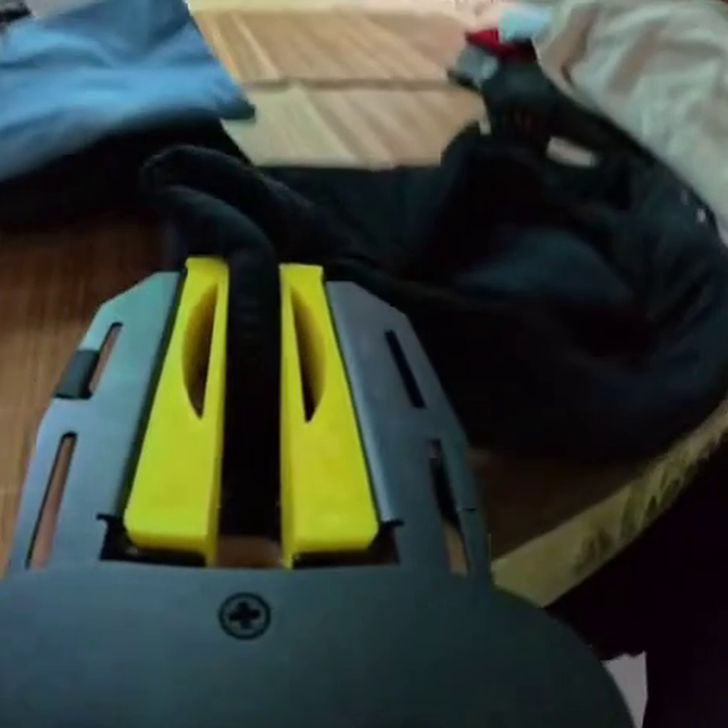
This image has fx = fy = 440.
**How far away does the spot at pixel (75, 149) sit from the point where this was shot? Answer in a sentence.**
Relative to the camera, the spot at pixel (75, 149) sits at a depth of 0.384 m.

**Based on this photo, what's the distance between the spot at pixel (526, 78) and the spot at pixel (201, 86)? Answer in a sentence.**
A straight line from the spot at pixel (526, 78) to the spot at pixel (201, 86) would be 0.729 m long.

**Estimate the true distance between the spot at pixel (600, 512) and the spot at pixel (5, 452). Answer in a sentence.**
In the real scene, the spot at pixel (600, 512) and the spot at pixel (5, 452) are separated by 0.582 m, point to point.

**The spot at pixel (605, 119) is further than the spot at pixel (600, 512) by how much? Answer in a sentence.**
Taking the spot at pixel (600, 512) as the reference, the spot at pixel (605, 119) is farther away by 0.316 m.

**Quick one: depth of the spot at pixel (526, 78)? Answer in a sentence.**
The depth of the spot at pixel (526, 78) is 0.820 m.

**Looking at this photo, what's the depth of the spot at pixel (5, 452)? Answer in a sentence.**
The estimated depth of the spot at pixel (5, 452) from the camera is 0.321 m.

